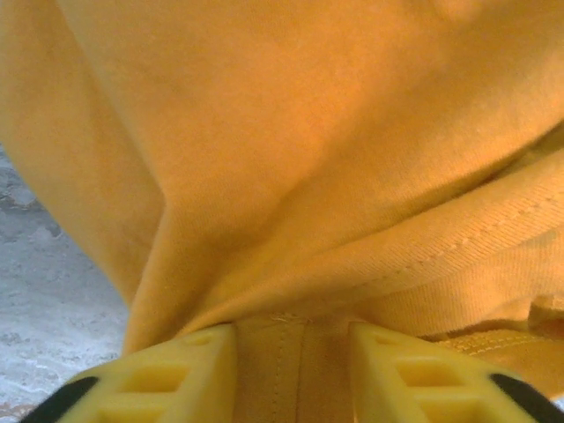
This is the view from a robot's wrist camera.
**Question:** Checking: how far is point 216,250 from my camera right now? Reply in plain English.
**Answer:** Approximately 9.0 centimetres.

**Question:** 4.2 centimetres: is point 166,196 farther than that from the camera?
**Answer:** yep

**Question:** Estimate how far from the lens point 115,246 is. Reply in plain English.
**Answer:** It's roughly 9.8 centimetres from the lens.

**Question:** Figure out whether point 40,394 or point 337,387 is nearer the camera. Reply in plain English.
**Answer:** Looks like point 337,387.

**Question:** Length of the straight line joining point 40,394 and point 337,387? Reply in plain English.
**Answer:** Around 11.5 centimetres, point to point.

